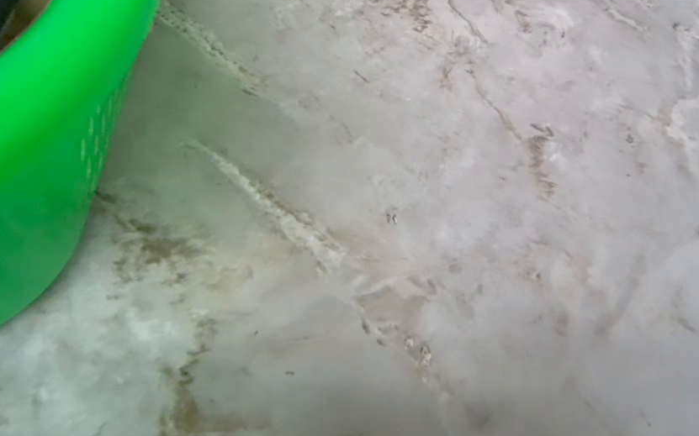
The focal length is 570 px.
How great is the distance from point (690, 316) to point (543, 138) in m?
0.081

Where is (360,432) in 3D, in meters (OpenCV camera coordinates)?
(0.004, 0.054, 0.162)

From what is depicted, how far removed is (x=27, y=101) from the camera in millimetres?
88

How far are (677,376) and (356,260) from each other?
109 mm

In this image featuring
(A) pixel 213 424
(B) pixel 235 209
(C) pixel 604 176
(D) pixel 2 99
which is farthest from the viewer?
(C) pixel 604 176

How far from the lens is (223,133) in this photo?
210 mm

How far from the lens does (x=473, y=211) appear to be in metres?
0.203

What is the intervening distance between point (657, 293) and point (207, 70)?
7.27 inches

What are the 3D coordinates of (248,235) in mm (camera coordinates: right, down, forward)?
(-32, 4, 190)

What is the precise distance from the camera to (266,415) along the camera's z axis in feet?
0.533

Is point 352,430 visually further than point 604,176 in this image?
No

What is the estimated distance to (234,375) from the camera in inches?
6.59

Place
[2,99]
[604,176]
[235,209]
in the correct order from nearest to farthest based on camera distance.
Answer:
[2,99] < [235,209] < [604,176]

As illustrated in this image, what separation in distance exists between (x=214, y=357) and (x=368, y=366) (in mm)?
44

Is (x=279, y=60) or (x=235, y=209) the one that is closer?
(x=235, y=209)

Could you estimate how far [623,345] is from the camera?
18.1cm

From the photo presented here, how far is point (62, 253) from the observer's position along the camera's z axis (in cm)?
16.5

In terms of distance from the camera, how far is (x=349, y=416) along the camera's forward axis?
0.539ft

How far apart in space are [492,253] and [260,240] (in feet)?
0.258

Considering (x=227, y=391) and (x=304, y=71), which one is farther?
(x=304, y=71)

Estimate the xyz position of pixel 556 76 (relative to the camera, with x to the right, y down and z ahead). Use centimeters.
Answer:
(9.5, -6.0, 24.5)

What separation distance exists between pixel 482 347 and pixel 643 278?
67mm

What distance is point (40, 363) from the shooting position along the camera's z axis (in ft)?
0.541
